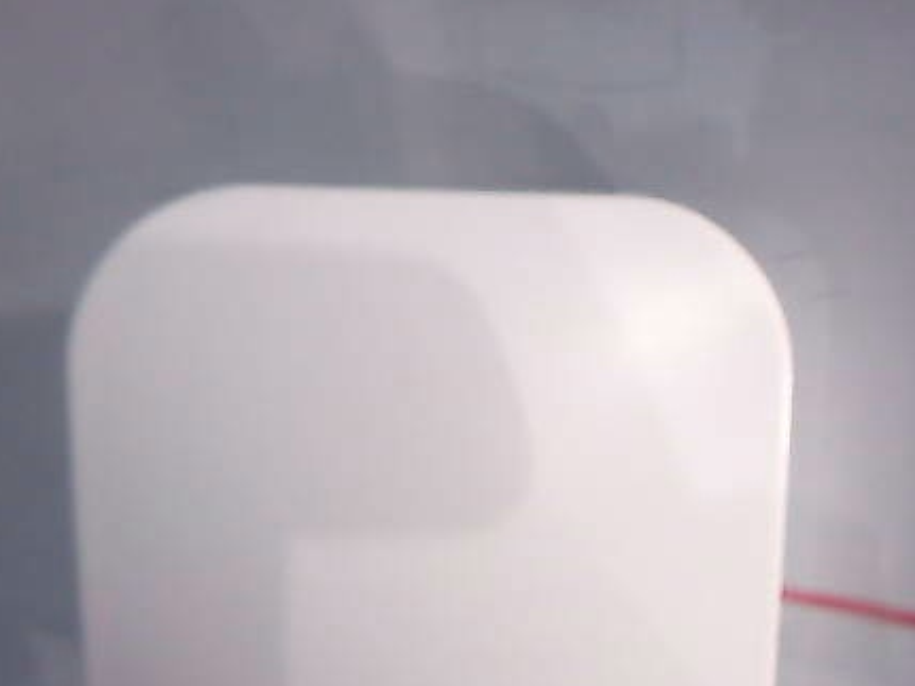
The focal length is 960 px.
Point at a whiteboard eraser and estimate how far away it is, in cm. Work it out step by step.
Pixel: (432, 457)
Endpoints: (79, 556), (780, 563)
Span in the image = √((780 - 79)² + (563 - 556)²) = 701 px
Real span ≈ 6.3 cm
Depth = focal length · real span / span in the image = 960 · 6.3 / 701 = 8.6 cm
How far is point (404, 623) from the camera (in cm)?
8.8
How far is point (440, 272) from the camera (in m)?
0.084
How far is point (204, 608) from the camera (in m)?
0.087
